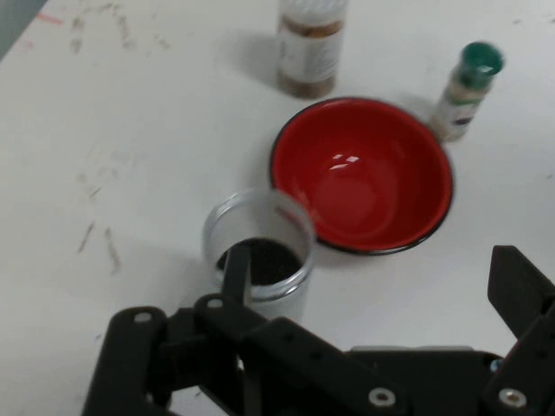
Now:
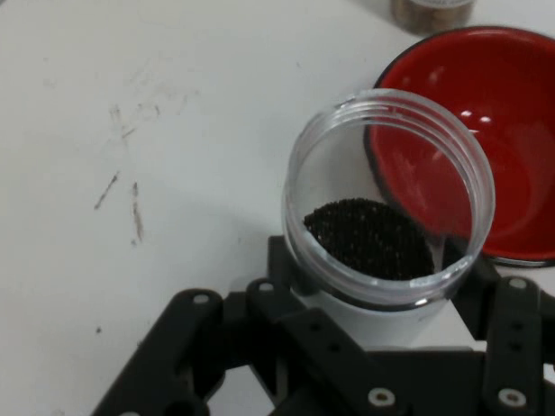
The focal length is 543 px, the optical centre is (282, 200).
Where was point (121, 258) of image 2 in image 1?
[103, 288]
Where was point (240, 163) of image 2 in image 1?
[183, 207]
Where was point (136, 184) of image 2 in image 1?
[109, 228]
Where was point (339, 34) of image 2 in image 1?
[244, 103]
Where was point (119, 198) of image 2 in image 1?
[95, 244]
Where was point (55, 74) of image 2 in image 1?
[27, 153]
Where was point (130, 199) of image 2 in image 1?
[105, 241]
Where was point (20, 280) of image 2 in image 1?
[28, 314]
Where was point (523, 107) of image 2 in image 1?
[373, 148]
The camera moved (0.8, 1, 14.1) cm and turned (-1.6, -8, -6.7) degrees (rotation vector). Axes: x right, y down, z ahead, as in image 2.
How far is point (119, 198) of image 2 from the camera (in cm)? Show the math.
Same point in image 1: (95, 244)
Lens distortion: small
Corrected for the turn = (95, 244) rotated by (1.6, 8, 6.7) degrees = (174, 210)
Disparity in x = 174 − 119 = 55 px
Pixels from centre = 174 − 282 = -108 px
Depth = (focal length × move right − pixels from centre × move ahead) / disparity = (543 × 0.8 − (-108) × 14.1) / 55 = (434.4 − (-1522.8)) / 55 = 1957.2 / 55 = 35.6 cm
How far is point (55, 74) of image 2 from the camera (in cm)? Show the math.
Same point in image 1: (27, 153)
Lens distortion: small
Corrected for the turn = (27, 153) rotated by (1.6, 8, 6.7) degrees = (121, 117)
Disparity in x = 121 − 55 = 66 px
Pixels from centre = 121 − 282 = -161 px
Depth = (focal length × move right − pixels from centre × move ahead) / disparity = (543 × 0.8 − (-161) × 14.1) / 66 = (434.4 − (-2270.1)) / 66 = 2704.5 / 66 = 41.0 cm
